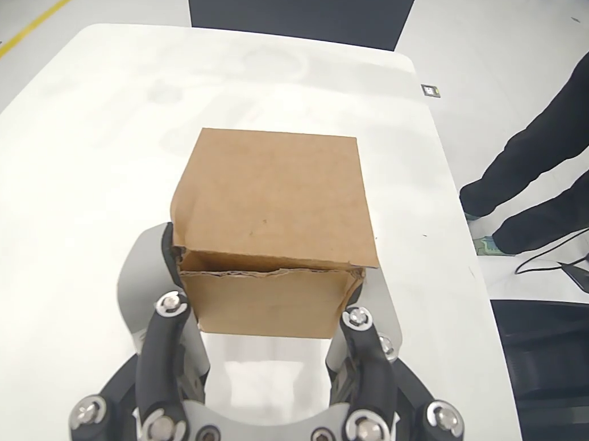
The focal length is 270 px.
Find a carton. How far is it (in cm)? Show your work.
Location: (274, 192)
Edge pixels: (173, 228), (374, 239)
Size in pixels = √((374 - 173)² + (239 - 228)²) = 201 px
Real size ≈ 7.9 cm
Depth = focal length × real size / size in pixels = 270 × 7.9 / 201 = 10.6 cm
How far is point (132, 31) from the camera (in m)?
0.46
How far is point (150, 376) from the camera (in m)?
0.07
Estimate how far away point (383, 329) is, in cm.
9.2
